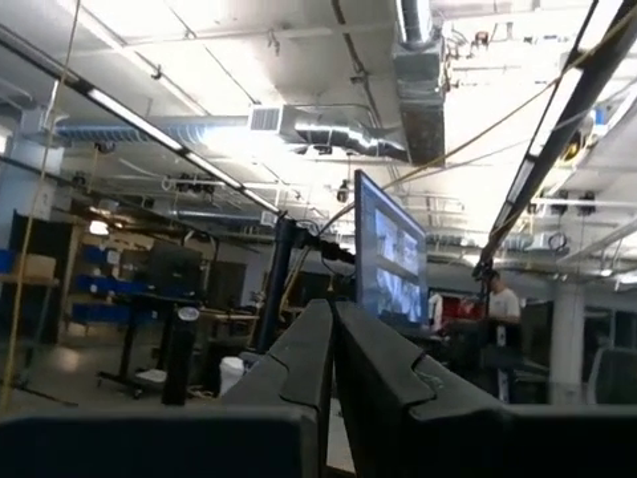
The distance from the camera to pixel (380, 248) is 1225 millimeters.
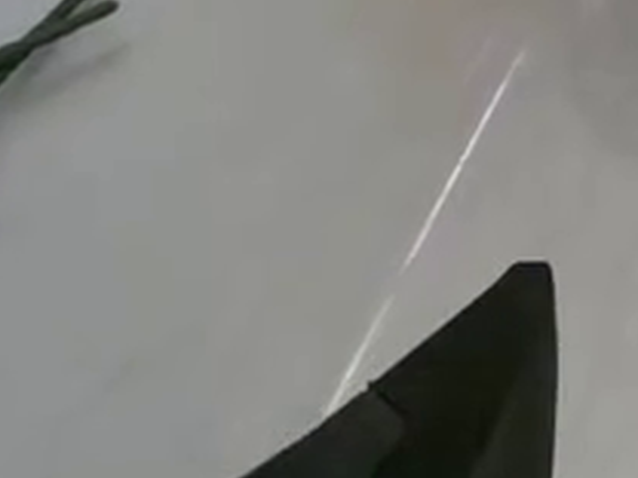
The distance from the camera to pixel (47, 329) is 285 millimeters.
